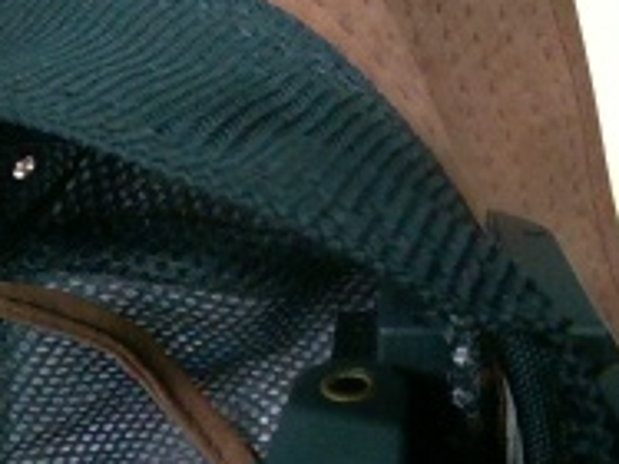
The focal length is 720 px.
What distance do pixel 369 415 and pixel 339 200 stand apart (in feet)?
0.071

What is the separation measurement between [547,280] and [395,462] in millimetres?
36

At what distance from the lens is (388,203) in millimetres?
74

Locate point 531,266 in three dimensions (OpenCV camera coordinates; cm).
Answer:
(2.9, 0.5, 9.1)

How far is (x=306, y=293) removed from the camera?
0.530 feet

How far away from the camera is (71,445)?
0.550 feet

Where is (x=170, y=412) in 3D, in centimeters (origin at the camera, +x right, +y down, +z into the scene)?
(-3.0, 4.0, 16.2)

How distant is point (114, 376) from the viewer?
16.5 cm

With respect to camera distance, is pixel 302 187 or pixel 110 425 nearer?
pixel 302 187

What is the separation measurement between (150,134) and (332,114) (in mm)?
20

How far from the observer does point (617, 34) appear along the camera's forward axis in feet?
1.119

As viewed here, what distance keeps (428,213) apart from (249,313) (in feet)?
0.306

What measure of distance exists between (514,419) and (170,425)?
0.108m

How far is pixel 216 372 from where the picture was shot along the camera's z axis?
164mm

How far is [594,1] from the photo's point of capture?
360 millimetres

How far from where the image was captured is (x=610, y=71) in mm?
328

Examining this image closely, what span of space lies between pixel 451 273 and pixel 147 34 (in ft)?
0.151

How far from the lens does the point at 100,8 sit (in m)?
0.092

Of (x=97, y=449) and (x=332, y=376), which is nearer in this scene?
(x=332, y=376)

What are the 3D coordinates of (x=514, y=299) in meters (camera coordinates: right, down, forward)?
(0.021, 0.007, 0.072)
